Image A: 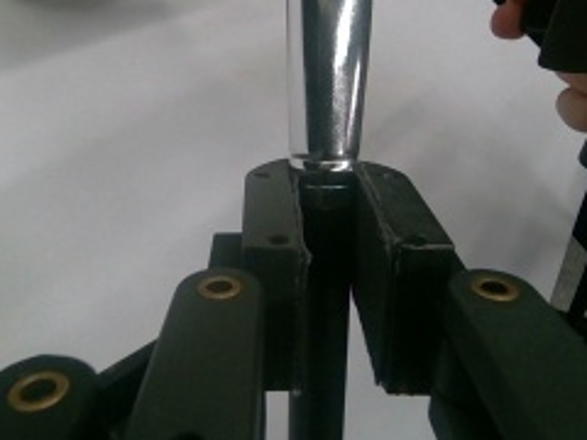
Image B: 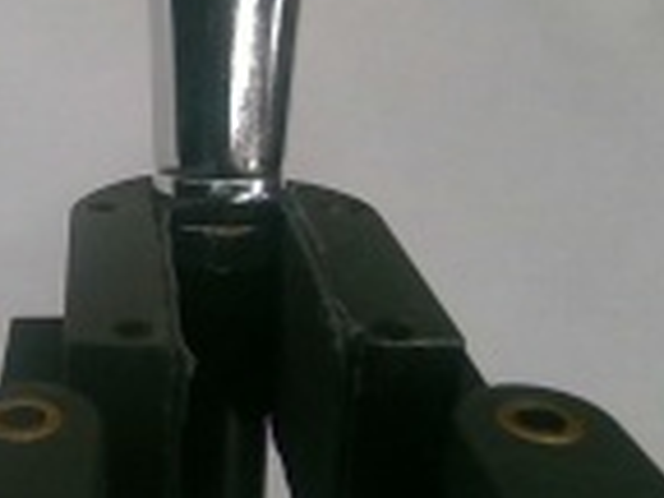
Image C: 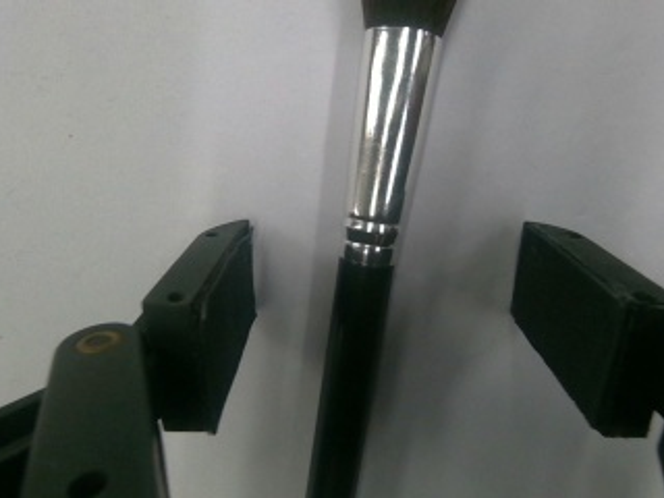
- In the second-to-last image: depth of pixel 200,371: 91 millimeters
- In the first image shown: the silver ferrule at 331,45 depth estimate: 81 millimeters
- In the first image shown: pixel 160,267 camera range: 190 millimeters
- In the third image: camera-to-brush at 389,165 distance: 91 millimeters
